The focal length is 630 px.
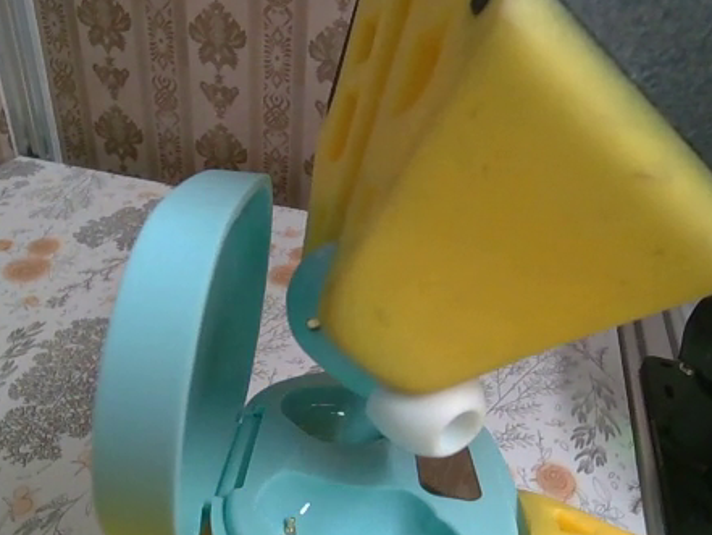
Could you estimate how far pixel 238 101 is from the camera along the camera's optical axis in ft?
2.44

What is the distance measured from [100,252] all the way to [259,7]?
12.15 inches

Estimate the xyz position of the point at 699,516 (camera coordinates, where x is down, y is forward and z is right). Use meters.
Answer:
(0.158, 0.387, 0.218)

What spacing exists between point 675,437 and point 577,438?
66mm

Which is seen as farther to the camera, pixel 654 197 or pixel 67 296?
pixel 67 296

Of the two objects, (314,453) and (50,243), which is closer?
(314,453)

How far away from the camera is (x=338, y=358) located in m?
0.07

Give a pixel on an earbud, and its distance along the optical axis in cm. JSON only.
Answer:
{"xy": [423, 419], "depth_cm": 6.8}

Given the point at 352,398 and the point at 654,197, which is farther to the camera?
the point at 352,398

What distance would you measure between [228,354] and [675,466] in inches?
16.65

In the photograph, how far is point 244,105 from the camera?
0.74 metres

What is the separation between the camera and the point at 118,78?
0.77m

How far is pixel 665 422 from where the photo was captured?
457 mm

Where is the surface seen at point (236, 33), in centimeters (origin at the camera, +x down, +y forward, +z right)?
(-25.6, 70.5, -13.1)

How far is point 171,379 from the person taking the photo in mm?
52

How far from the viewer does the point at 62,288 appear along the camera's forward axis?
1.809 ft

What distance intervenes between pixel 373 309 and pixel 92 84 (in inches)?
32.45

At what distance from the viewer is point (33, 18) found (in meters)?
0.75
